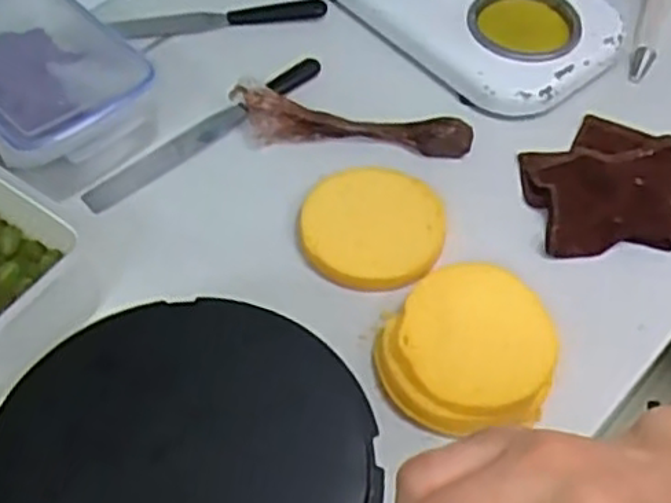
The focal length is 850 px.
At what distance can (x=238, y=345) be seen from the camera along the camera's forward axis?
628 millimetres

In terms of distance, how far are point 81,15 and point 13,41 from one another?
0.252 ft

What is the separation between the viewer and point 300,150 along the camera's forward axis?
2.984ft

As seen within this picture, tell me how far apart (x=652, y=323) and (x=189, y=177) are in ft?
1.616

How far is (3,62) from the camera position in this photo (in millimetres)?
889

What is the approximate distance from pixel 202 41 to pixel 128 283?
0.320 meters

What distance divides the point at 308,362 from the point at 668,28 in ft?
2.198

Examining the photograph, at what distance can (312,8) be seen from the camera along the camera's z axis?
3.352 feet

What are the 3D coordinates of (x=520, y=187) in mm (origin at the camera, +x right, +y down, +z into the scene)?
(194, -67, 886)

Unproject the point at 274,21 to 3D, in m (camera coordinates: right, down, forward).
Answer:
(-0.073, -0.276, 1.011)

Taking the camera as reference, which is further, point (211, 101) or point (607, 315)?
point (211, 101)

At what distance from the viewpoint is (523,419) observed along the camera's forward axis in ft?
2.381

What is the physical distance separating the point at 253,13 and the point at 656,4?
0.482 meters

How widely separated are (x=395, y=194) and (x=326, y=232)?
82mm

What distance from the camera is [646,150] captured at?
895mm

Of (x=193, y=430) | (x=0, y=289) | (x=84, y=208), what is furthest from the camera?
(x=84, y=208)

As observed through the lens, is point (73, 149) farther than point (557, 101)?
No

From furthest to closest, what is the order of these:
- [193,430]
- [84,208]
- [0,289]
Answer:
[84,208] > [0,289] > [193,430]

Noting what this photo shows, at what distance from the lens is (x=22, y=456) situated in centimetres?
56.6

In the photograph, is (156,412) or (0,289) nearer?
(156,412)

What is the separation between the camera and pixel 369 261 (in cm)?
80.4

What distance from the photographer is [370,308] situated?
0.801 meters

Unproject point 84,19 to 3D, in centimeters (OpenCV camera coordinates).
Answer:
(-26.5, -24.5, 89.3)
